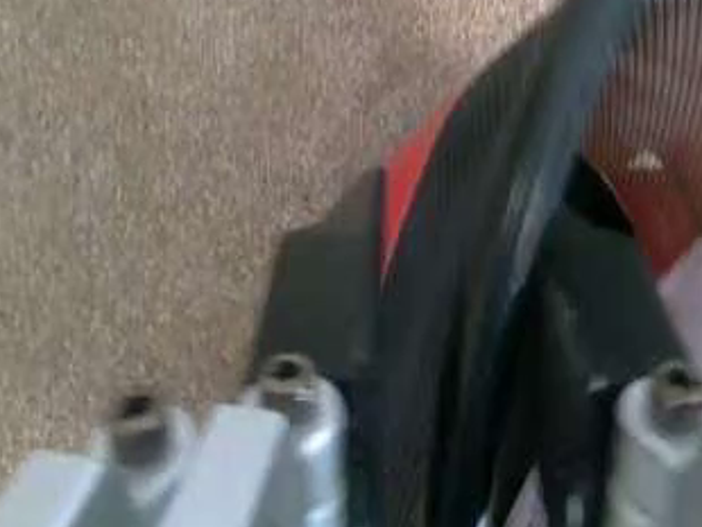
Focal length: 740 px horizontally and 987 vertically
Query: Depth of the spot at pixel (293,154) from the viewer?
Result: About 34 centimetres.
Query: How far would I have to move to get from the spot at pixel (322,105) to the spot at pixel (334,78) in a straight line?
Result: About 1 centimetre.
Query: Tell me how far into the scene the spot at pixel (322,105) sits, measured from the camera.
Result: About 35 centimetres.
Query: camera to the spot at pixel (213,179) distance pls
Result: About 34 centimetres.
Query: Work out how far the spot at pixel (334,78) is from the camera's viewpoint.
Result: About 35 centimetres.
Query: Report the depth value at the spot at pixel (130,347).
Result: About 32 centimetres.
